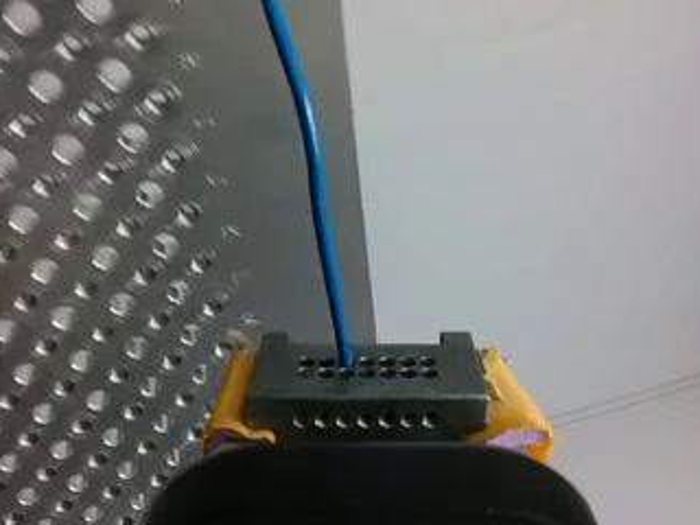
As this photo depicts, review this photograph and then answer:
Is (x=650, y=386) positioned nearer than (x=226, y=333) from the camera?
No

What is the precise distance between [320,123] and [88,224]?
84 millimetres

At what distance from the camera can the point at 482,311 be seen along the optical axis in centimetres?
117.9

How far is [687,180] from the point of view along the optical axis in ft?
3.787

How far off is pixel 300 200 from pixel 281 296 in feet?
0.133

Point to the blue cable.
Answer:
[311,162]

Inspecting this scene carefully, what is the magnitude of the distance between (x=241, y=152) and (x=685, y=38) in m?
1.018

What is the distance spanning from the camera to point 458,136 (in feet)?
3.287

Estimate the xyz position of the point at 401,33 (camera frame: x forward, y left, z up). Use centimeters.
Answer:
(90.2, -7.0, 30.9)

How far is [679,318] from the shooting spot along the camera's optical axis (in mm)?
1310

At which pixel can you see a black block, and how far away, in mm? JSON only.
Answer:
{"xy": [370, 381], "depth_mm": 110}

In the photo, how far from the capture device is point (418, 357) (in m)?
0.117

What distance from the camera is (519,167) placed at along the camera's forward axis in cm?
105.5

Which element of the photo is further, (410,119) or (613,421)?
(613,421)

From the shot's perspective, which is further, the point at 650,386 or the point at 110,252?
the point at 650,386

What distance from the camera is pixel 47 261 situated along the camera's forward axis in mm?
224

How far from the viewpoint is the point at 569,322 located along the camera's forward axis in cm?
124.4

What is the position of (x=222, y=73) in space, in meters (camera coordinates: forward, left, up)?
(0.208, 0.040, 0.059)
